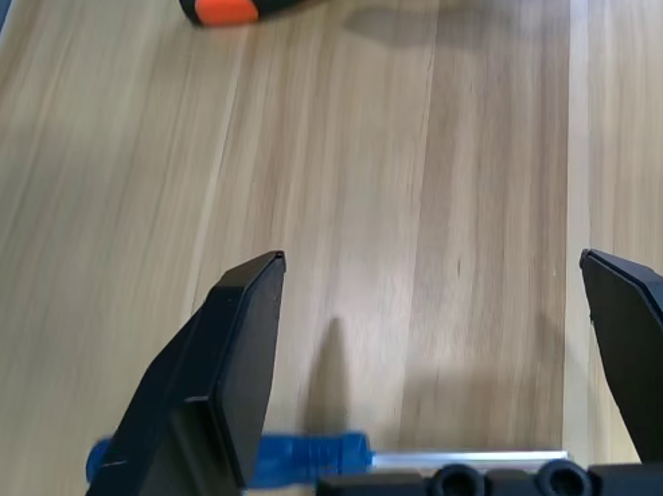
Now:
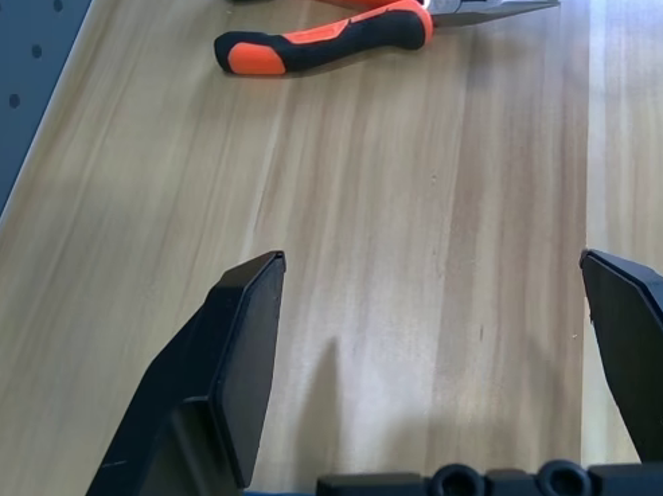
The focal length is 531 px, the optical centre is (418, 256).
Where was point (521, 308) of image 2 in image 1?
[499, 241]
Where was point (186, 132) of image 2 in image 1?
[144, 70]
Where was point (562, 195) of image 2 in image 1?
[543, 122]
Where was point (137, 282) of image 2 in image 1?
[101, 228]
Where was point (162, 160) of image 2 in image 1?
[120, 101]
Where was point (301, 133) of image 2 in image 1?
[266, 67]
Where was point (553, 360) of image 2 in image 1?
[533, 294]
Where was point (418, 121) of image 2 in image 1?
[389, 49]
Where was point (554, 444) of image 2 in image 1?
[535, 378]
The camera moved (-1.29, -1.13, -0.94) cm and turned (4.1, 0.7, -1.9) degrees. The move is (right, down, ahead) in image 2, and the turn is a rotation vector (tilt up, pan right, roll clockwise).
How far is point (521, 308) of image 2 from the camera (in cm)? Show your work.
Same point in image 1: (499, 241)
Lens distortion: small
Without the rotation = (499, 241) rotated by (-4.1, -0.7, 1.9) degrees = (492, 282)
Shift in x = 492 - 521 = -29 px
Pixels from centre = 492 - 418 = 74 px
Depth = (focal length * move right - pixels from centre * move ahead) / shift = (531 * (-1.29) - 74 * (-0.94)) / (-29) = (-684.99 - (-69.56)) / (-29) = -615.43 / (-29) = 21.2 cm
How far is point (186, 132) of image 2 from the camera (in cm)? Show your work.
Same point in image 1: (144, 70)
Lens distortion: small
Without the rotation = (144, 70) rotated by (-4.1, -0.7, 1.9) degrees = (148, 102)
Shift in x = 148 - 186 = -38 px
Pixels from centre = 148 - 418 = -270 px
Depth = (focal length * move right - pixels from centre * move ahead) / shift = (531 * (-1.29) - (-270) * (-0.94)) / (-38) = (-684.99 - 253.8) / (-38) = -938.79 / (-38) = 24.7 cm
